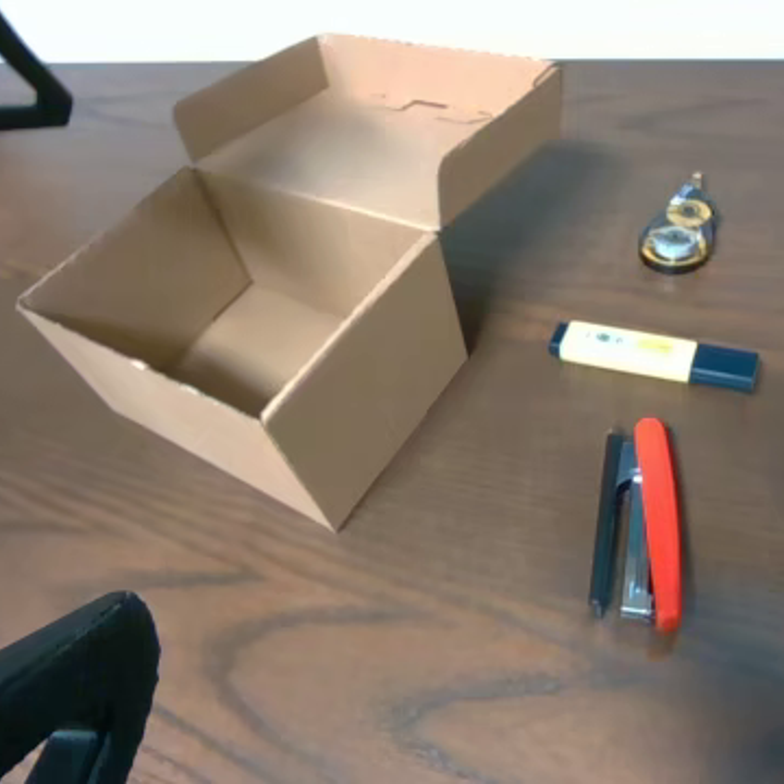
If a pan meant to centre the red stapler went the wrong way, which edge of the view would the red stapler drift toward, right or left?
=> Right.
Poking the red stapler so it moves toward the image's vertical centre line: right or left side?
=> Right.
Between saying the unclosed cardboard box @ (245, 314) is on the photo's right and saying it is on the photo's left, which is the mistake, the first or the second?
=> The first.
